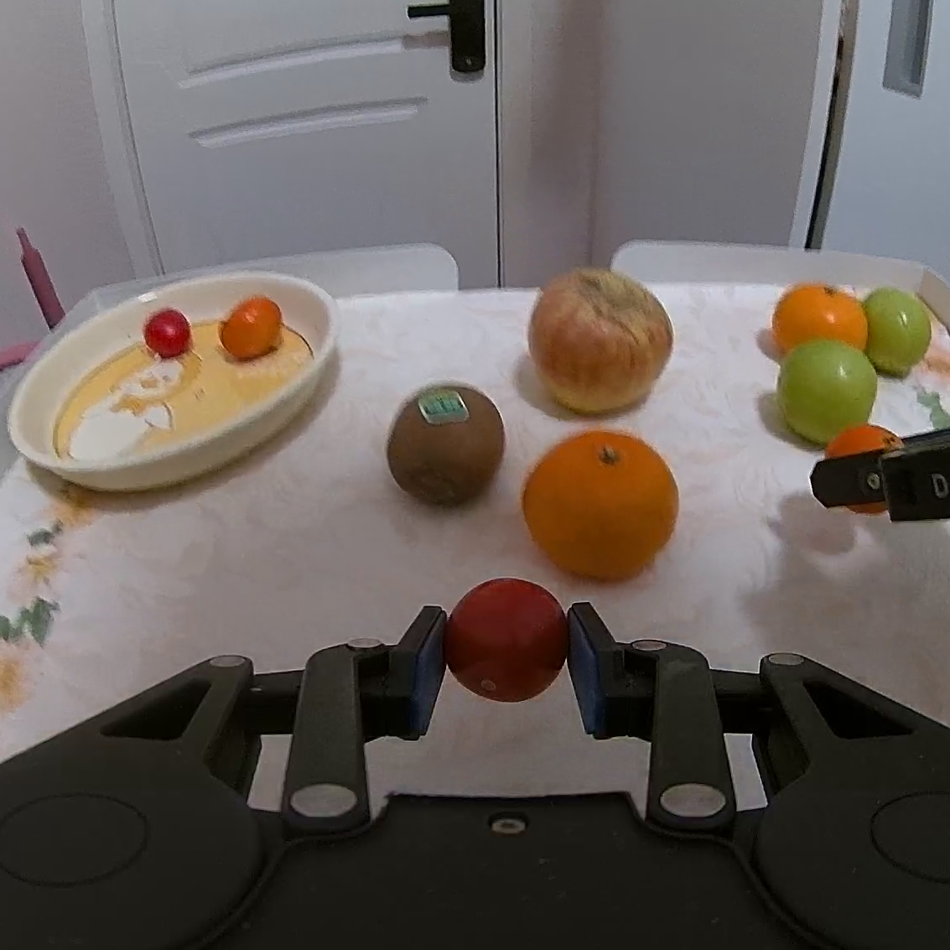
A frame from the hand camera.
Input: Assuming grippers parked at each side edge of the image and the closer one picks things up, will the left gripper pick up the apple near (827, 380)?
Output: no
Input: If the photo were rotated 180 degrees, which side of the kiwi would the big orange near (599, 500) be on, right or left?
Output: left
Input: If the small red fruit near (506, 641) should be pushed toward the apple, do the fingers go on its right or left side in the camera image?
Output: left
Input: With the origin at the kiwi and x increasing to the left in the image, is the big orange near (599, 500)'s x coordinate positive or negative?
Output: negative
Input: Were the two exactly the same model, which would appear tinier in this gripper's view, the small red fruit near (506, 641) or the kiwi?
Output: the kiwi
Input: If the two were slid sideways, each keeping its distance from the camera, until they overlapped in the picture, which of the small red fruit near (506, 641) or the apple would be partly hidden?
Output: the apple
